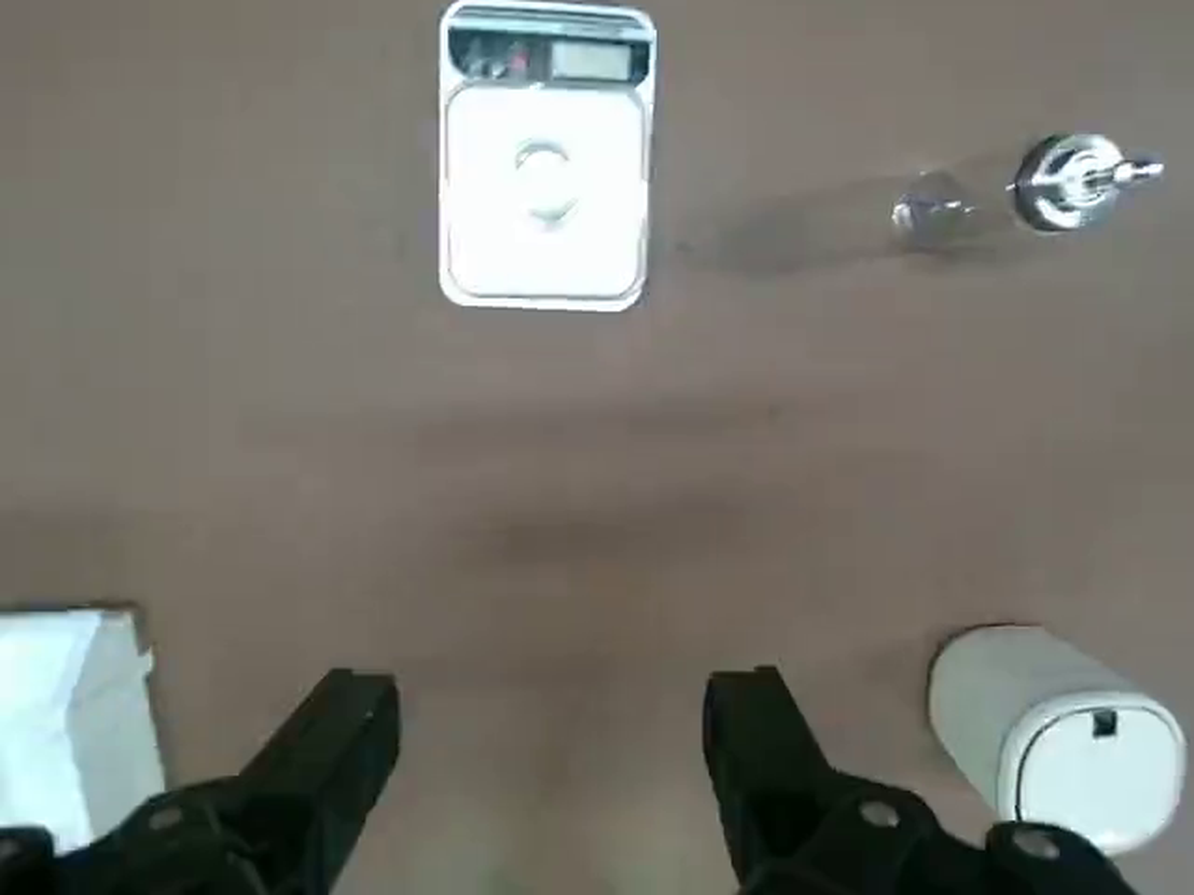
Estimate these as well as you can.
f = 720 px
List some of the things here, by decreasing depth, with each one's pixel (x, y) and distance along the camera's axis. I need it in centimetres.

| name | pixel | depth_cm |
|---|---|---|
| white cylindrical container | [1040, 728] | 50.8 |
| silver digital scale | [547, 109] | 49.5 |

